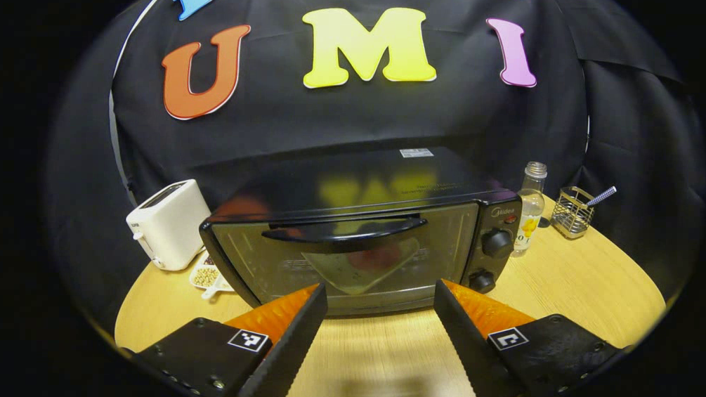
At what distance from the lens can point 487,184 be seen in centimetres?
18.8

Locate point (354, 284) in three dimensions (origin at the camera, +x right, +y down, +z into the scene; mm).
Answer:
(-1, 103, 221)

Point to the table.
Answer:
(567, 287)

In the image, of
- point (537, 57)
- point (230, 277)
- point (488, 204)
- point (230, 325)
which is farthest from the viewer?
point (537, 57)

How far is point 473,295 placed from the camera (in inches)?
4.21

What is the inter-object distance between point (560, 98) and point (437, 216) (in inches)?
30.94

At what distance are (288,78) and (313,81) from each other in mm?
62

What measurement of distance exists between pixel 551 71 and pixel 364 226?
840mm

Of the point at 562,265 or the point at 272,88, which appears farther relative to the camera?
the point at 272,88

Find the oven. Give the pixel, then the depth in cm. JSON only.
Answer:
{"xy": [364, 237], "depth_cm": 15.8}

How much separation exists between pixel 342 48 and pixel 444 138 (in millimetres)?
354

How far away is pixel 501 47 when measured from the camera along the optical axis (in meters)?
0.39

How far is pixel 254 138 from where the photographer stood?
480 mm

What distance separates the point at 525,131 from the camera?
1.615 feet

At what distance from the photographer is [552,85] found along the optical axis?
1.376ft

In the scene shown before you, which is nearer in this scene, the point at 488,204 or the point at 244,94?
the point at 488,204

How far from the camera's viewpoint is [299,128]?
0.48 meters

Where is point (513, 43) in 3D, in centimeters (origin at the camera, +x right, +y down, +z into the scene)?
(44.8, -52.2, 37.2)

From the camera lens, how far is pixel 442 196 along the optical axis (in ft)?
0.58
